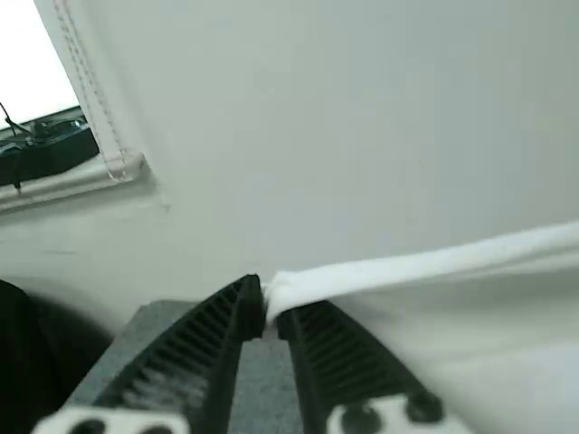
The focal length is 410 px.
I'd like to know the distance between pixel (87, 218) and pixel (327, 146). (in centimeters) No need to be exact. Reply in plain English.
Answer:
roughly 43 cm
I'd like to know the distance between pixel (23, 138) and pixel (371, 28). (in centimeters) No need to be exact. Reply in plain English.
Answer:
roughly 62 cm
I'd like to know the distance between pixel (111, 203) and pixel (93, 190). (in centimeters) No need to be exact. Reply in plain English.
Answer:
roughly 3 cm
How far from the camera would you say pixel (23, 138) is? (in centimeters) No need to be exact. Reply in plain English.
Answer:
About 72 cm.
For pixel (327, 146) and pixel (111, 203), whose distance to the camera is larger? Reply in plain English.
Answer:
Pixel (111, 203), it's more distant.
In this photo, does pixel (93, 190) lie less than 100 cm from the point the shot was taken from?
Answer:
yes
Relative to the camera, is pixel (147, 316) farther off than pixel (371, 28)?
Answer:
yes
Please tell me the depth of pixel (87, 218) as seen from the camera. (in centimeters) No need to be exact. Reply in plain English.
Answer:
About 69 cm from the camera.
